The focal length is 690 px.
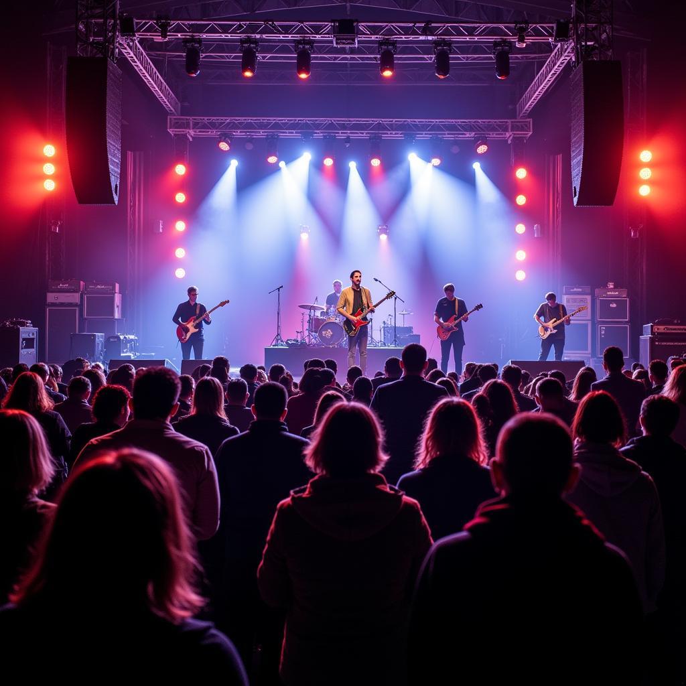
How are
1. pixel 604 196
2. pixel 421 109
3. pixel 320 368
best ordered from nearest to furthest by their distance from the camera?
1. pixel 320 368
2. pixel 604 196
3. pixel 421 109

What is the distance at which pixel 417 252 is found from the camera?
20047 millimetres

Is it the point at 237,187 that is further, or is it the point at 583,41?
the point at 237,187

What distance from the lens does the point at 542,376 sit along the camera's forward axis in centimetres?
700

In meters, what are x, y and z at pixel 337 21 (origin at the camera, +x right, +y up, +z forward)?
(-0.09, 5.45, 11.73)

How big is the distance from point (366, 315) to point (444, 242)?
8565mm

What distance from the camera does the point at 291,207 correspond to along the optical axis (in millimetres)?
19875

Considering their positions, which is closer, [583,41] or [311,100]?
[583,41]

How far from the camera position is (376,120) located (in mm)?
16984

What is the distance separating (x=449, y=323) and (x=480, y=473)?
10040 millimetres

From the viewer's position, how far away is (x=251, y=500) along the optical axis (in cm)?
324

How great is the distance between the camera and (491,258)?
64.8 feet

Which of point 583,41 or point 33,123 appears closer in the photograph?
point 583,41

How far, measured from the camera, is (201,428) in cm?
407

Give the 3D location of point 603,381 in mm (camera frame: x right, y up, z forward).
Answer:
(2342, -347, 6223)

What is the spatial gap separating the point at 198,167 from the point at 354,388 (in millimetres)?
15285

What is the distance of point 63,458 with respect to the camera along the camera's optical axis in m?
4.48

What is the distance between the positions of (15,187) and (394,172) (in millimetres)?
10327

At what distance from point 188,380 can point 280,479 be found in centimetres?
289

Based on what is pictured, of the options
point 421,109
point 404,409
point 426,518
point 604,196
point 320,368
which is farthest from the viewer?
point 421,109

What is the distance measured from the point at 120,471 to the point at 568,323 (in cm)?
1287

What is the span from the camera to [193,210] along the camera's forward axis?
19.5 metres

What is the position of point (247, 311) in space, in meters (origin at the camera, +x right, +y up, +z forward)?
(-2.76, 0.92, 19.97)
